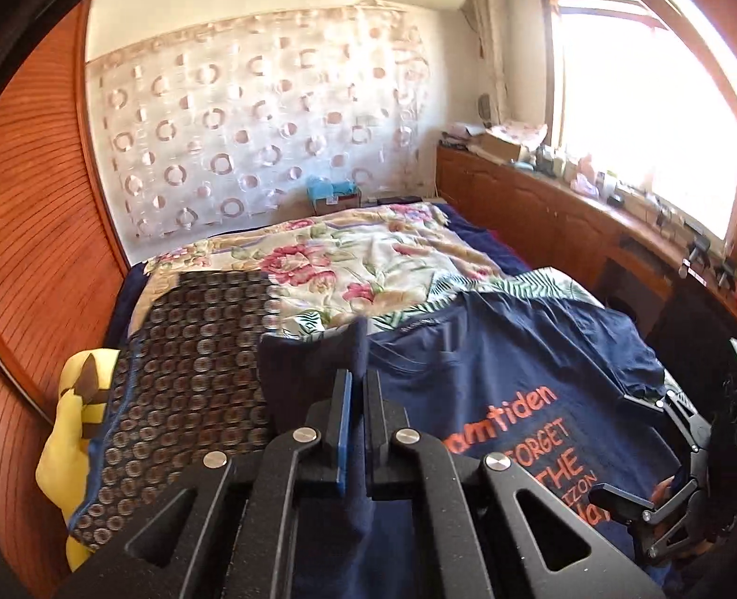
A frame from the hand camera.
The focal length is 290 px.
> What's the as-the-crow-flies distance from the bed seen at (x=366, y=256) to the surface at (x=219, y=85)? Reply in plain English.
Between the bed seen at (x=366, y=256) and the surface at (x=219, y=85), the distance is 1463 mm.
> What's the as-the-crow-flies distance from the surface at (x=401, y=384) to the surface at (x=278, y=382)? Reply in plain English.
Between the surface at (x=401, y=384) and the surface at (x=278, y=382), the distance is 177 mm.
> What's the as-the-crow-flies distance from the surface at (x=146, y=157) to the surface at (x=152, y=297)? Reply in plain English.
Between the surface at (x=146, y=157) and the surface at (x=152, y=297), the distance is 1218 mm.
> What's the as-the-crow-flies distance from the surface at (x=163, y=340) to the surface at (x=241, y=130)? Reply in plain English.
Between the surface at (x=163, y=340) and the surface at (x=241, y=130), the distance is 1732 mm.
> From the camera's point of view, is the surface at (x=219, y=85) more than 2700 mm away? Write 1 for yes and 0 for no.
0
